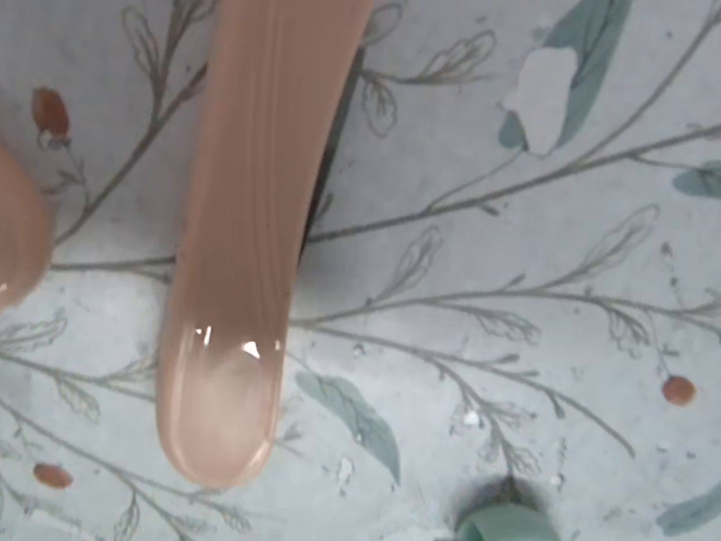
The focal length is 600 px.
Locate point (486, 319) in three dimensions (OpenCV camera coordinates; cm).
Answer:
(2.2, 0.8, 12.1)

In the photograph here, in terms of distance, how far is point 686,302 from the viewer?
130mm

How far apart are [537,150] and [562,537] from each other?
87 millimetres

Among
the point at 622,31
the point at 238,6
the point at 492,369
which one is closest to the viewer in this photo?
the point at 238,6

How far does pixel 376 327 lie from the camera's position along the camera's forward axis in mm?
117

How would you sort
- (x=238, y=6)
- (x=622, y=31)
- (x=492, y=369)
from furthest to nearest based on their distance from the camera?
1. (x=492, y=369)
2. (x=622, y=31)
3. (x=238, y=6)

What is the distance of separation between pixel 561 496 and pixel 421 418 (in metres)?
0.039

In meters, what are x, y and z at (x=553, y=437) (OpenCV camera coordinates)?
(0.037, 0.032, 0.138)

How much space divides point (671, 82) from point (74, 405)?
0.381ft

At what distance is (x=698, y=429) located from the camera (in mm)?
145

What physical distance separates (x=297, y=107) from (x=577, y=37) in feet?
0.148

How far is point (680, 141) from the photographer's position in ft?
0.375

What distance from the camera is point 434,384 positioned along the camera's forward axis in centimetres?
12.5

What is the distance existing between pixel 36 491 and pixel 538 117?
0.382 ft

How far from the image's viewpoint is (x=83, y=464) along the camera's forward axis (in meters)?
0.115

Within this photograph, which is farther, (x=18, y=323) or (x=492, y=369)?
(x=492, y=369)

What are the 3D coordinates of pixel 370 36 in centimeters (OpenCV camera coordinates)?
(0.1, -3.4, 9.4)

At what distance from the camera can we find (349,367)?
11.9 centimetres

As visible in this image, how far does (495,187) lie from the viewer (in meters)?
0.110

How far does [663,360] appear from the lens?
0.135 meters

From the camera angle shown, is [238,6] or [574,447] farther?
[574,447]

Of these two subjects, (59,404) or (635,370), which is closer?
(59,404)

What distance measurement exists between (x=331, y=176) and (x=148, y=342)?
4.4 cm
